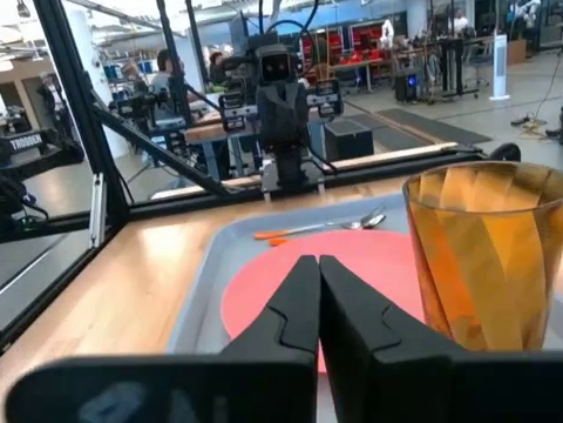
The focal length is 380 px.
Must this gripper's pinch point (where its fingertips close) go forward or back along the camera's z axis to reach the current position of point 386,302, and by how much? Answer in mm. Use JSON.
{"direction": "back", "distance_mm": 35}

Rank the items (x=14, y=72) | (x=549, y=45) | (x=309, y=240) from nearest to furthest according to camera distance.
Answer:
(x=309, y=240) → (x=14, y=72) → (x=549, y=45)

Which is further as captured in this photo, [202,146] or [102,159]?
[202,146]

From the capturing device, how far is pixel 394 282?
41.2 centimetres

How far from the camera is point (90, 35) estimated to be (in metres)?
4.52

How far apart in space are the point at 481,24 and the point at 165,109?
4.69 m

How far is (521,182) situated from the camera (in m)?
0.23

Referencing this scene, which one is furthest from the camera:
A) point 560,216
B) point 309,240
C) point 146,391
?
point 309,240

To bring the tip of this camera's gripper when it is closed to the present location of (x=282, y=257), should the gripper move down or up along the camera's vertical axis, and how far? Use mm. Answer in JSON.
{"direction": "down", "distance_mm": 42}

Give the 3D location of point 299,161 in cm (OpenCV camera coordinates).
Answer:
(3.6, -9.9, 75.2)

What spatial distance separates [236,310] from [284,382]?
15.37 inches

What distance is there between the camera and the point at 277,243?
56.7cm

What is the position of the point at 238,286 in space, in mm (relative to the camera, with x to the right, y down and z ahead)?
(-50, 87, 445)

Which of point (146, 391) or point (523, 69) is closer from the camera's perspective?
point (146, 391)

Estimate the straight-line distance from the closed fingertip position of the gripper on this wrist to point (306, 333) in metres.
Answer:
0.05

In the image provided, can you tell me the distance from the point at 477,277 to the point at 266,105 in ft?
1.36

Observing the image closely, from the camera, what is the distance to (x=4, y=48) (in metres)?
4.50

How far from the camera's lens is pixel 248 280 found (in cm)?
45.6

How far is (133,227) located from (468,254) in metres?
0.68

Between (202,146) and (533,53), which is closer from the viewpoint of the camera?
(202,146)

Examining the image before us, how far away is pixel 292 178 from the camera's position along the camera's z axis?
2.506ft

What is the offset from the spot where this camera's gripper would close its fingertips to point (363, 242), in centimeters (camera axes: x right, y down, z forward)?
(9.5, 2.3, 38.5)

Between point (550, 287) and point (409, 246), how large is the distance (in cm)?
26.0

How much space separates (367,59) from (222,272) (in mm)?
5260

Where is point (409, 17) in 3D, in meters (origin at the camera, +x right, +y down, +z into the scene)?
(1.724, -2.606, 5.009)

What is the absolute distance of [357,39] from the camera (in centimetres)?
506.9

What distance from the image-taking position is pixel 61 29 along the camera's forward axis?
0.69 m
